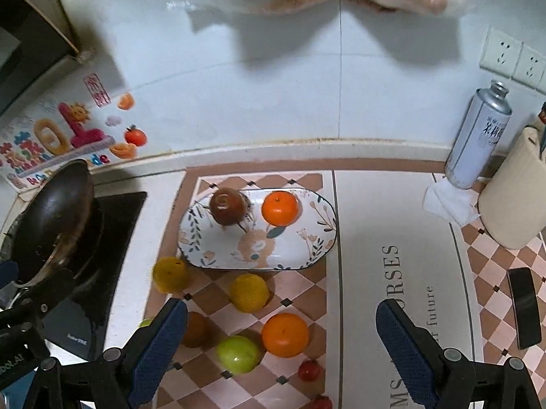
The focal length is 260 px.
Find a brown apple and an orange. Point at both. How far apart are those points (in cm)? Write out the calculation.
Brown apple: pixel (228, 205), depth ≈ 41.5 cm
Orange: pixel (280, 209), depth ≈ 40.9 cm
Gap across the image ≈ 8.6 cm
Depth gap = 41.5 - 40.9 = 0.6 cm
Total distance = sqrt(gap across the image^2 + depth gap^2) = sqrt(8.6^2 + 0.6^2) = 8.6 cm
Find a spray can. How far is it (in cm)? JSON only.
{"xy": [477, 136], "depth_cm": 33.8}
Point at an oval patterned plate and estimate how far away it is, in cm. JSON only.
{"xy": [316, 240], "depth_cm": 41.9}
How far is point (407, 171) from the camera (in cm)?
48.6
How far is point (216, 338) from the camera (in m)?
0.362
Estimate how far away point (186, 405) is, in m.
0.306
